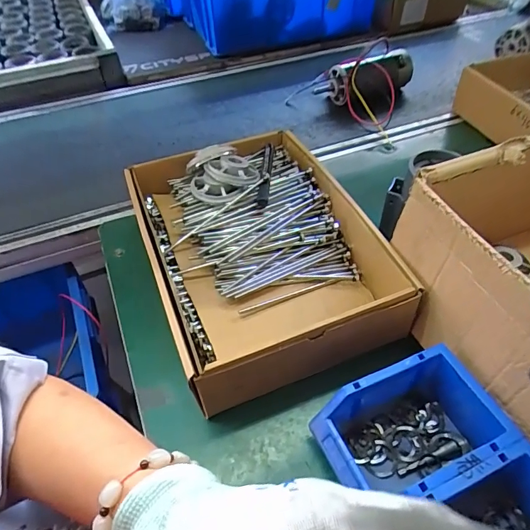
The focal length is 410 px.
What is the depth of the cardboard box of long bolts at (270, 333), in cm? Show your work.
Edge pixels: (231, 143), (323, 371)
Physical size ≈ 32.3 cm
Apparent size = sqrt((323 - 231)^2 + (371 - 143)^2) = 246 px
Distance from the camera = focal length * physical size / apparent size = 410 * 32.3 / 246 = 53.8 cm
